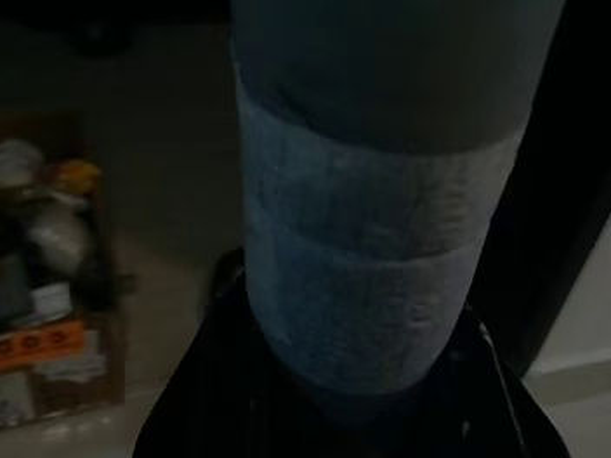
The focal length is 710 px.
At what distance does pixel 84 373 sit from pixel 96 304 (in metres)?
0.088

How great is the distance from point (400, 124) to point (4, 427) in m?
0.920

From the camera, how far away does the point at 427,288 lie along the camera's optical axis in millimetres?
65

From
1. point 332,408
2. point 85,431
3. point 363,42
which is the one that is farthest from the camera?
point 85,431

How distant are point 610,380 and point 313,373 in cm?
102.1

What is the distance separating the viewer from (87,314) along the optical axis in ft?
2.588

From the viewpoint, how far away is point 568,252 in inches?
30.59

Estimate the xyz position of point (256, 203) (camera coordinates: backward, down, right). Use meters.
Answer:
(-0.064, -0.002, -0.005)

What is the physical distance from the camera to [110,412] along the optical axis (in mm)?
901

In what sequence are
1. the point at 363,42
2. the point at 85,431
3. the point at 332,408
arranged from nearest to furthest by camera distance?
1. the point at 363,42
2. the point at 332,408
3. the point at 85,431

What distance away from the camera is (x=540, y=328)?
2.807ft

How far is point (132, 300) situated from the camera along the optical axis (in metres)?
1.033

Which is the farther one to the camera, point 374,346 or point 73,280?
point 73,280

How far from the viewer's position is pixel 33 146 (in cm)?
106.8

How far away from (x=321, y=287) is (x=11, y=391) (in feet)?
2.776

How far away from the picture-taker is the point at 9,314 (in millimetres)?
827

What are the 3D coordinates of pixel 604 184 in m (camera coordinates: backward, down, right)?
(-0.716, -0.045, 0.303)

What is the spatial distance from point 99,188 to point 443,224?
93.8cm

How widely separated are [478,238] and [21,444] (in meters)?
0.909

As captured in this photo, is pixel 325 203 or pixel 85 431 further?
pixel 85 431

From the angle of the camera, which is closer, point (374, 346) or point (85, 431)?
point (374, 346)

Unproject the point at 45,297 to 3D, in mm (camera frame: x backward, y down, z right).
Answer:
(-859, 83, -317)

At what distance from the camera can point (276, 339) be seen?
72 mm
